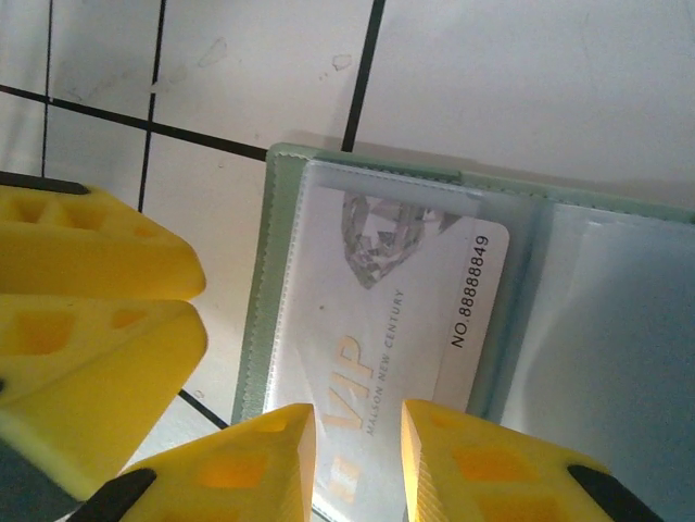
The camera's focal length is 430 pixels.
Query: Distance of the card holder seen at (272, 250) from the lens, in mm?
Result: about 133 mm
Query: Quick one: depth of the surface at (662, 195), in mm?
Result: about 80 mm
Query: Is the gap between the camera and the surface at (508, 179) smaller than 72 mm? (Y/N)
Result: N
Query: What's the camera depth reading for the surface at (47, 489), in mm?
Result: about 76 mm
